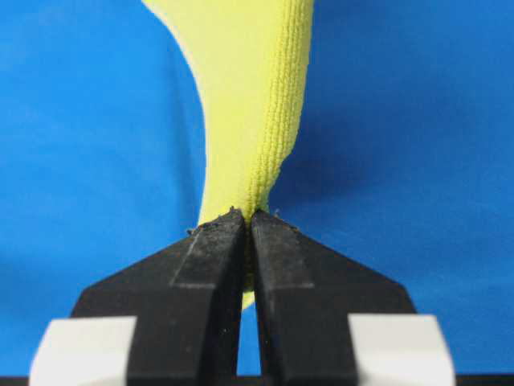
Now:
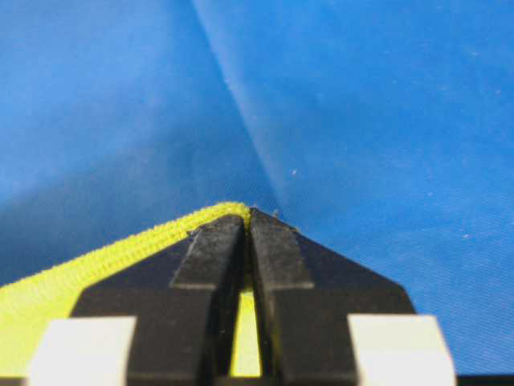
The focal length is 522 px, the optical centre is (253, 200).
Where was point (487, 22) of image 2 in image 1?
out of view
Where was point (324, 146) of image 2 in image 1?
out of view
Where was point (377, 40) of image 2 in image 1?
out of view
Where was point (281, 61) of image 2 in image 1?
out of view
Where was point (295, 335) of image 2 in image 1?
on the gripper
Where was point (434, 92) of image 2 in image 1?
out of view
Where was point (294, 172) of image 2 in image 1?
out of view
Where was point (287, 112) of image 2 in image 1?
out of view
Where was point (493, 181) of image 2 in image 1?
out of view
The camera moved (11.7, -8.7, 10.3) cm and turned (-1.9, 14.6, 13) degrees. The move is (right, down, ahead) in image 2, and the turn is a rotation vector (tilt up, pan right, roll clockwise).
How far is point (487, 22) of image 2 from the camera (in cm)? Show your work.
In image 1: out of view, so can't triangulate
Depth ≈ 29.8 cm
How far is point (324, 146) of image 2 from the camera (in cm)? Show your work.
In image 1: out of view, so can't triangulate
Depth ≈ 27.8 cm
